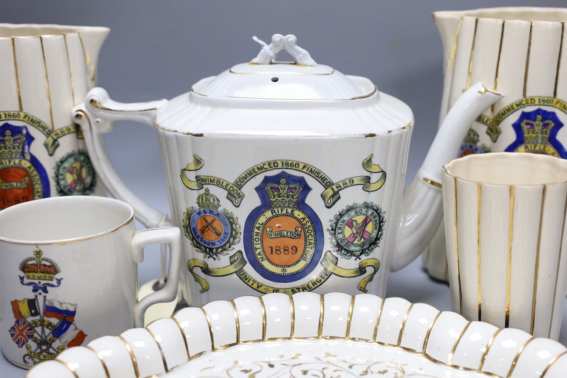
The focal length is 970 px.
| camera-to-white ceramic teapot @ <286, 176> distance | 21.7 inches. |
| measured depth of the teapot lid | 22.5 inches. |
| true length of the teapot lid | 4.0 inches. |
